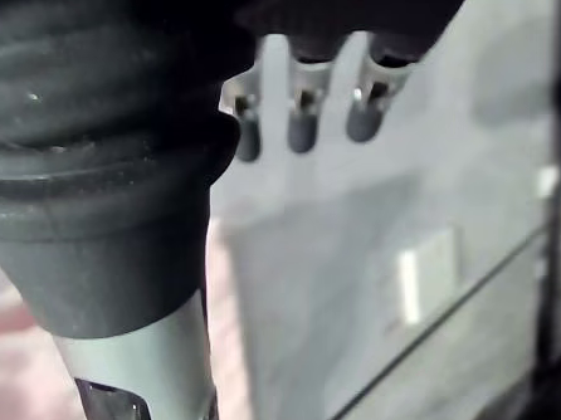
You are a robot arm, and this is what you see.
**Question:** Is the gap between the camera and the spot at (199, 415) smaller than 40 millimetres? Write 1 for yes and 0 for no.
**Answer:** 0

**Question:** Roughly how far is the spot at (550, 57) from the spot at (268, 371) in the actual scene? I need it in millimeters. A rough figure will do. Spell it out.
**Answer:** six hundred thirty-six millimetres

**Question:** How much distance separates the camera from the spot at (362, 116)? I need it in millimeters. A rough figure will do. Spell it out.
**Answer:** one hundred eighty-five millimetres

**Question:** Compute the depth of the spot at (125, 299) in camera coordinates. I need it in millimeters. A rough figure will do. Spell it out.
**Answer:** sixty-five millimetres

